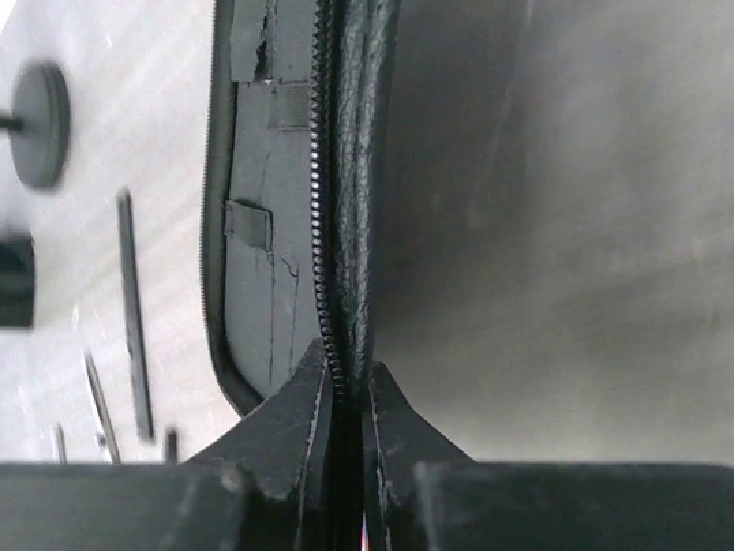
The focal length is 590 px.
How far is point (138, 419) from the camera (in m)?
0.409
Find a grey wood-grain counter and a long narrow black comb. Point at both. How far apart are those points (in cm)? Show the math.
Grey wood-grain counter: at (670, 246), depth ~ 16.6 cm
Long narrow black comb: at (135, 315), depth ~ 40.5 cm
Offset in the image plane ~ 24.5 cm
Depth offset = 40.5 - 16.6 = 23.9 cm
Straight-line distance = sqrt(offset in the image plane**2 + depth offset**2) = sqrt(24.5**2 + 23.9**2) = 34.2 cm
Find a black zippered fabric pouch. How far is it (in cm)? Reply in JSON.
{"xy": [280, 177], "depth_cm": 22.1}
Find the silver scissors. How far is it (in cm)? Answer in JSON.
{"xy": [103, 415], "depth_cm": 45.7}
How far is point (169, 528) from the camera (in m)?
0.032
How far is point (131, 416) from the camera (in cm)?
42.1
